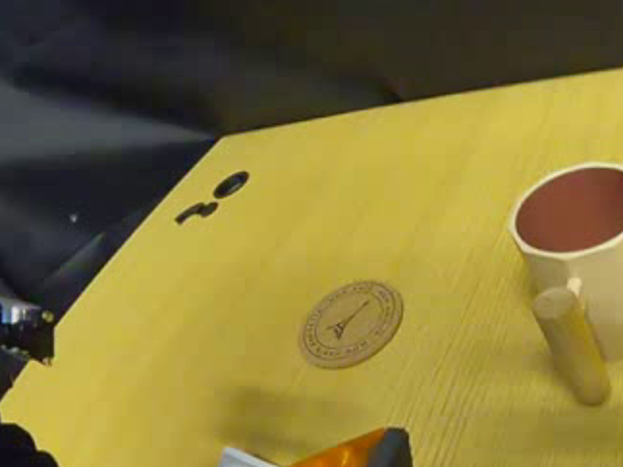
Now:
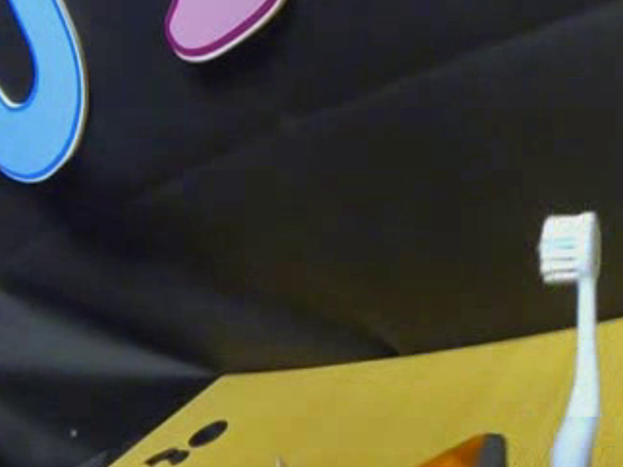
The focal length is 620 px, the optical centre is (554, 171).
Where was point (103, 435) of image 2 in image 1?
[98, 220]
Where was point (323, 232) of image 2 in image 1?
[373, 3]
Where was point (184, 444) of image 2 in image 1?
[210, 197]
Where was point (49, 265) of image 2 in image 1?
[84, 50]
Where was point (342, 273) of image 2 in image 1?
[380, 35]
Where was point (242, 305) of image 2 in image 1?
[278, 66]
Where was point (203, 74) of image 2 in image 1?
out of view
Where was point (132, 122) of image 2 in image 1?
out of view
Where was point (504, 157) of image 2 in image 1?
out of view
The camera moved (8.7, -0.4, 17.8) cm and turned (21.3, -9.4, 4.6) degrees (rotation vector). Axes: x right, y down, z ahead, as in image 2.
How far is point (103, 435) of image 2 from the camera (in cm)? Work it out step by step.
Same point in image 1: (98, 220)
Lens distortion: too large to triangulate
Estimated depth ≈ 63.2 cm
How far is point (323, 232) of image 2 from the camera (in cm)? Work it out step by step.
Same point in image 1: (373, 3)
Lens distortion: too large to triangulate
Estimated depth ≈ 43.2 cm
